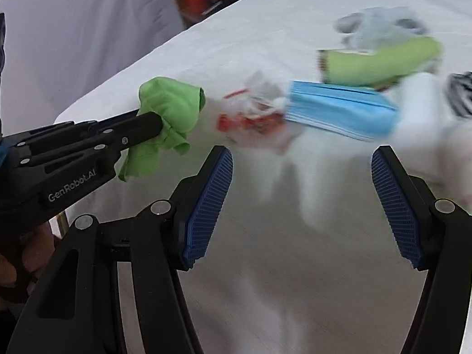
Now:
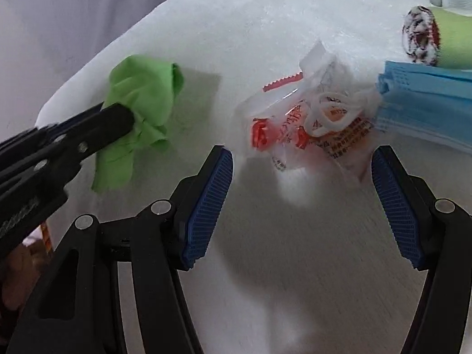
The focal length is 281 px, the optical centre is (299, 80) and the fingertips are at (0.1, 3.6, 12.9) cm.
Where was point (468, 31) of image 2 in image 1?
[346, 62]
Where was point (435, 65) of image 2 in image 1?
[327, 83]
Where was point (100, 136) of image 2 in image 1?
[138, 134]
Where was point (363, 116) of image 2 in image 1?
[278, 111]
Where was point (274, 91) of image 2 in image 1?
[230, 99]
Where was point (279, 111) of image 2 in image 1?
[232, 110]
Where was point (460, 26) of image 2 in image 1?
[341, 59]
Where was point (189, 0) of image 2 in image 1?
[180, 45]
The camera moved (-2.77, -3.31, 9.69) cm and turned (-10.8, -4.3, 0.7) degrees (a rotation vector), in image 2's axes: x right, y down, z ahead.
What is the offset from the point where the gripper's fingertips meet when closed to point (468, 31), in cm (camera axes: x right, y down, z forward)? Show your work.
Match in image 1: (346, 62)
Lens distortion: too large to triangulate
Depth by eye ≈ 11.6 cm
Right of the camera ≈ 8.1 cm
Down from the camera ≈ -2.4 cm
Offset = (right, down, depth) − fingertips = (8.1, -2.4, 11.6) − (0.1, 3.6, 12.9) = (8.0, -6.0, -1.3) cm
Between the fingers? no
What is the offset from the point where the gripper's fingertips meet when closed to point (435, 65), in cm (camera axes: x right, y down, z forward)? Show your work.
Match in image 1: (327, 83)
Lens distortion: too large to triangulate
Depth by eye ≈ 12.4 cm
Right of the camera ≈ 6.6 cm
Down from the camera ≈ -0.8 cm
Offset = (right, down, depth) − fingertips = (6.6, -0.8, 12.4) − (0.1, 3.6, 12.9) = (6.5, -4.4, -0.5) cm
Between the fingers? no
